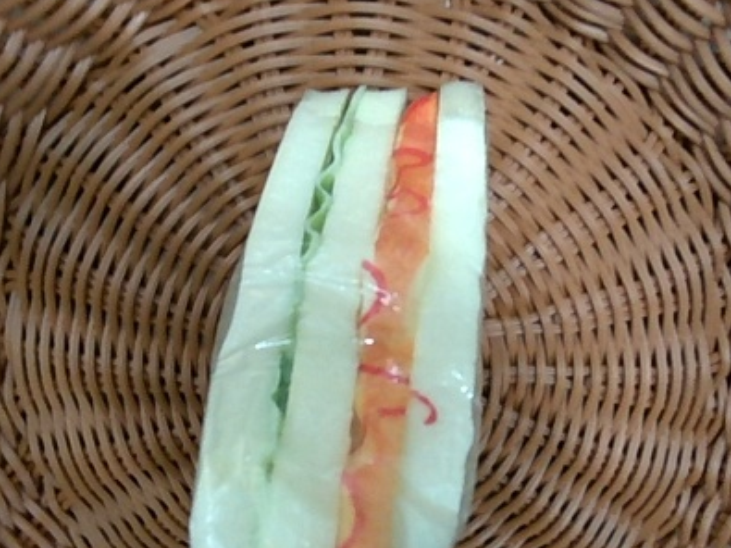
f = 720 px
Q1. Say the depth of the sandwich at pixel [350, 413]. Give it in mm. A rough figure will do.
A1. 128

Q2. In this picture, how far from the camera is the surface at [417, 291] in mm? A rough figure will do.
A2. 139

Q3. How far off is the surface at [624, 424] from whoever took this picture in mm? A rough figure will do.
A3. 206

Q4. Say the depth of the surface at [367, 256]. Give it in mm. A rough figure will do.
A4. 143

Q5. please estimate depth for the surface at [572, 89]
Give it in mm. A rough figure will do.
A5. 197

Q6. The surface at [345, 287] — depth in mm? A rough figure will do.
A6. 139

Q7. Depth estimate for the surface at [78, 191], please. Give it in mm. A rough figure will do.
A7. 209

